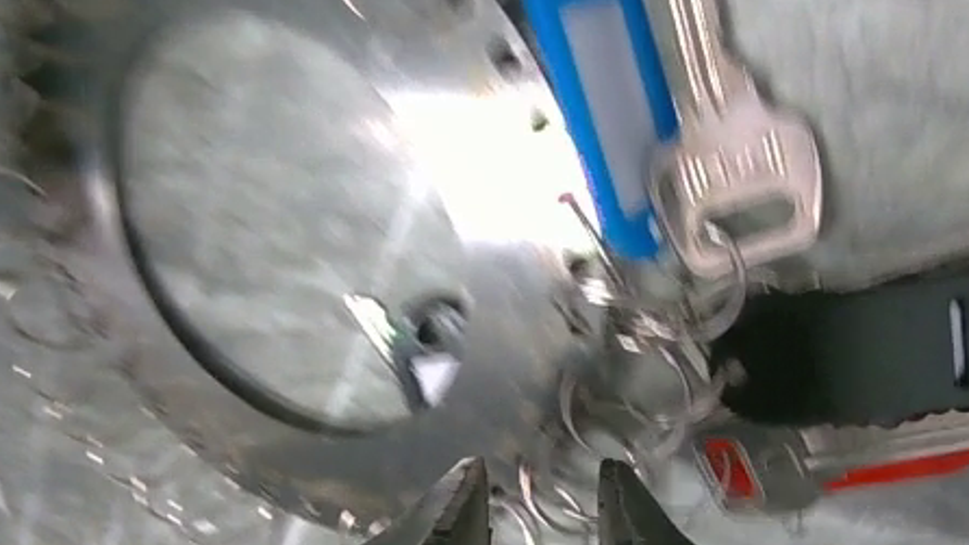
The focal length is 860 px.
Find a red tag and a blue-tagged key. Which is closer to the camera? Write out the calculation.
Red tag: at (724, 454), depth: about 15.4 cm
Blue-tagged key: at (585, 9), depth: about 12.2 cm
Comparison: 12.2 < 15.4
Closer: blue-tagged key
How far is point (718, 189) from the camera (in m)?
0.13
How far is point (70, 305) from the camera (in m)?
0.21
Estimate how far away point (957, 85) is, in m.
0.12
